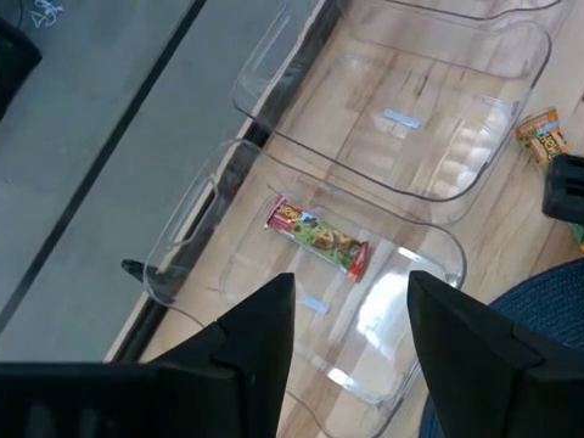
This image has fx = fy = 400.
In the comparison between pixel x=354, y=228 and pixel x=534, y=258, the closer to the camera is pixel x=534, y=258.
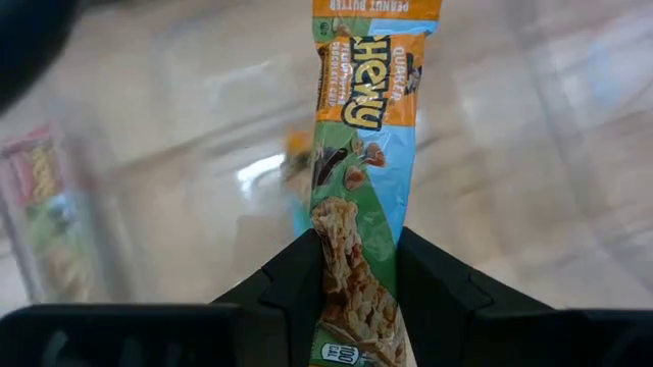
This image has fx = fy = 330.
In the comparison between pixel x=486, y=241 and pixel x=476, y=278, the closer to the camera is pixel x=476, y=278.
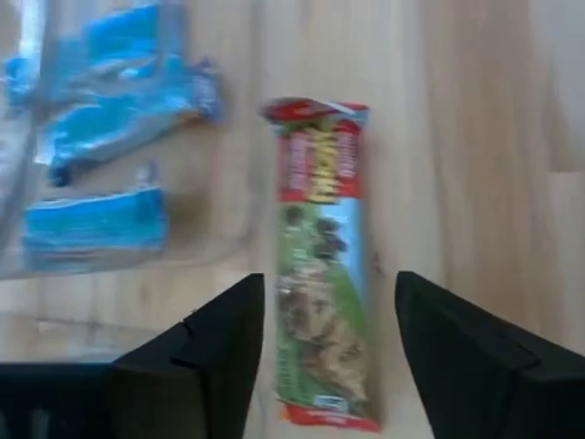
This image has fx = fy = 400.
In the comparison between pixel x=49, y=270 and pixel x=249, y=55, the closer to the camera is pixel x=249, y=55.
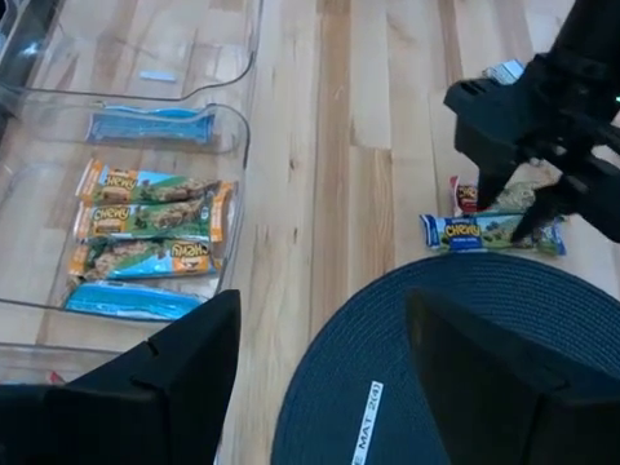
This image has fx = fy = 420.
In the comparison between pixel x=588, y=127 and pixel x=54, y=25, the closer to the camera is pixel x=588, y=127.
